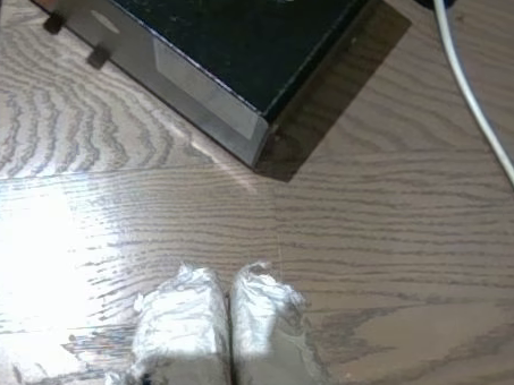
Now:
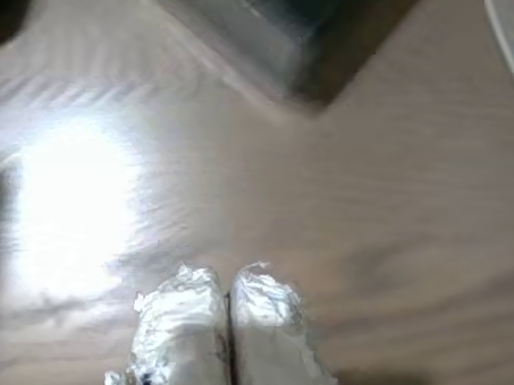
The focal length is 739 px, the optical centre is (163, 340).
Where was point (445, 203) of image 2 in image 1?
[422, 262]
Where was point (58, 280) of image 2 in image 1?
[30, 354]
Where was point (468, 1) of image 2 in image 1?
[432, 59]
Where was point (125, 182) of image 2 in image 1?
[95, 254]
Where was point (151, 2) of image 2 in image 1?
[116, 71]
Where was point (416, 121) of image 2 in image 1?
[389, 181]
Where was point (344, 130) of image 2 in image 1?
[316, 193]
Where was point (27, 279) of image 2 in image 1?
out of view
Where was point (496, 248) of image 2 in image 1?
[476, 306]
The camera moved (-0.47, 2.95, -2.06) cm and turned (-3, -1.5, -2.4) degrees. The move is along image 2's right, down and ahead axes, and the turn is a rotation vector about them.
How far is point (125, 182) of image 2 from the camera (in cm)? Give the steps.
Match in image 1: (95, 254)
Lens distortion: small
With the camera's turn undone = (95, 254) rotated by (3, 1.5, 2.4) degrees = (119, 212)
Parallax in y = 212 - 182 = 30 px
Pixels from centre = 212 - 340 = -128 px
Depth = (focal length * move down - pixels from centre * move ahead) / parallax = (739 * 2.95 - (-128) * (-2.06)) / 30 = (2180.05 - 263.68) / 30 = 1916.37 / 30 = 63.9 cm
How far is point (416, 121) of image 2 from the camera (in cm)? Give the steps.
Match in image 1: (389, 181)
Lens distortion: small
With the camera's turn undone = (389, 181) rotated by (3, 1.5, 2.4) degrees = (421, 149)
Parallax in y = 149 - 121 = 28 px
Pixels from centre = 149 - 340 = -191 px
Depth = (focal length * move down - pixels from centre * move ahead) / parallax = (739 * 2.95 - (-191) * (-2.06)) / 28 = (2180.05 - 393.46) / 28 = 1786.59 / 28 = 63.8 cm
